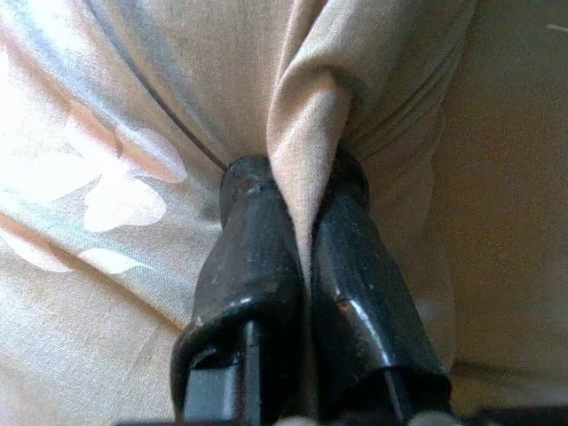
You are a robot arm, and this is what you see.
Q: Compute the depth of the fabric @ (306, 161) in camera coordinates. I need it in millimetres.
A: Roughly 63 mm
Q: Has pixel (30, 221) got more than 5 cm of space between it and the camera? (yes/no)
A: Yes
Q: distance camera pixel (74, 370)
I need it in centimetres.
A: Roughly 8.6 cm
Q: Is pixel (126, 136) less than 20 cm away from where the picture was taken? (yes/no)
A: Yes
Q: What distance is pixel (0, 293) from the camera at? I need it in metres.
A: Roughly 0.090 m
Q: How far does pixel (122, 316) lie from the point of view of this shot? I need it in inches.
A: Roughly 3.6 in
